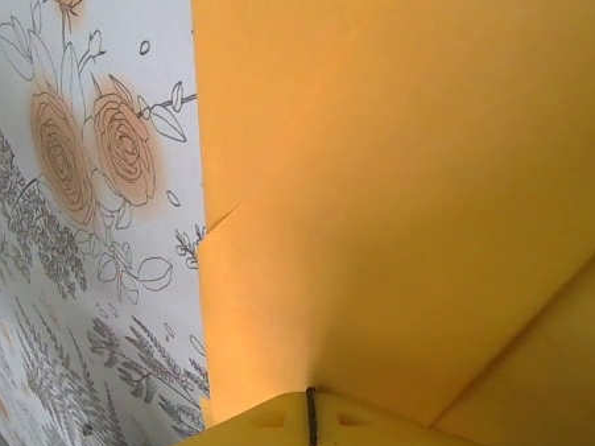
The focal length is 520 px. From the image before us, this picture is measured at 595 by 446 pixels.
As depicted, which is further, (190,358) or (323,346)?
(190,358)

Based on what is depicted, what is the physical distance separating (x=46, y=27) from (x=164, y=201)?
5.6cm

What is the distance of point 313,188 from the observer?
0.08m

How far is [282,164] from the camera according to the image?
0.08 meters

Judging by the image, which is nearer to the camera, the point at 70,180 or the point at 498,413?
the point at 498,413

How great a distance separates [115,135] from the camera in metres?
0.12

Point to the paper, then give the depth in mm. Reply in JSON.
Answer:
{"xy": [450, 128], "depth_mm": 58}

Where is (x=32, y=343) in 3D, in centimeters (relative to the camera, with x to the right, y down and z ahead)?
(-13.6, 6.2, 26.6)

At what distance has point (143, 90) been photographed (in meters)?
0.10

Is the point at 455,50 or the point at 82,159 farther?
the point at 82,159

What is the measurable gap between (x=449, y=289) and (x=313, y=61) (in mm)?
35

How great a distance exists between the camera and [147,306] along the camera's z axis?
0.14 m

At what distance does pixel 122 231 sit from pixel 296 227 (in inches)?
2.65

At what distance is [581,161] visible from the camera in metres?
0.05

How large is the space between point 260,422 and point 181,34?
2.52 inches

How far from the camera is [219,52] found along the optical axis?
0.08m

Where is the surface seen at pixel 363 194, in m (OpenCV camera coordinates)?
(0.009, -0.004, 0.071)

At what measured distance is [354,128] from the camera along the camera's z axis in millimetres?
68
